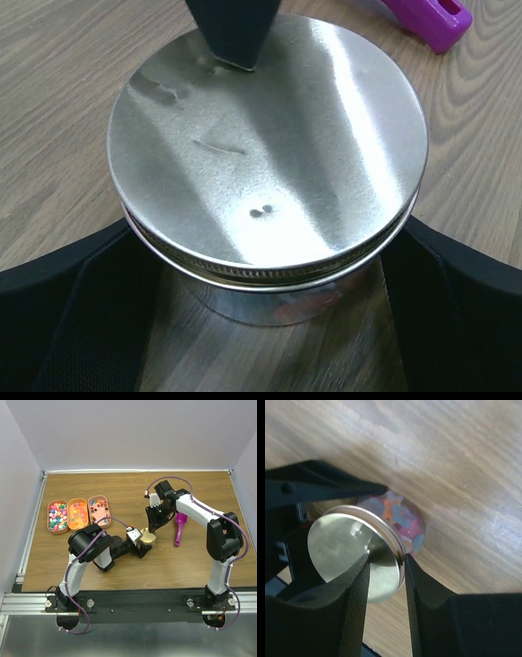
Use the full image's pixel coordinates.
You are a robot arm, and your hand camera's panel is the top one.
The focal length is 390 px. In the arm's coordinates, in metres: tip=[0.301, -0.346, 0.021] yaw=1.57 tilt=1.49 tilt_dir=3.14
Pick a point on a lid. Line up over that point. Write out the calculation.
Lid: at (266, 154)
Going straight down, the gripper lands at: (272, 207)
Offset right in the picture ≈ -0.002 m
Offset up in the picture ≈ -0.016 m (measured in the arm's xy plane; from this camera angle, the point appears above the landing spot)
Picture right, in the arm's axes = (cos(yaw), sin(yaw)) = (cos(1.57), sin(1.57)) = (0.001, 1.000)
Picture up, in the arm's axes = (-sin(yaw), cos(yaw)) = (-1.000, 0.001)
Move = offset right · picture right + offset up · picture up = -0.002 · (0.001, 1.000) + (-0.016) · (-1.000, 0.001) = (0.016, -0.002) m
Target = tip + move = (0.301, -0.346) + (0.016, -0.002) = (0.317, -0.348) m
Length of the move = √(0.016² + (-0.002)²) = 0.016 m
Lined up to begin with (within 0.02 m)? 0.016 < 0.02, so yes
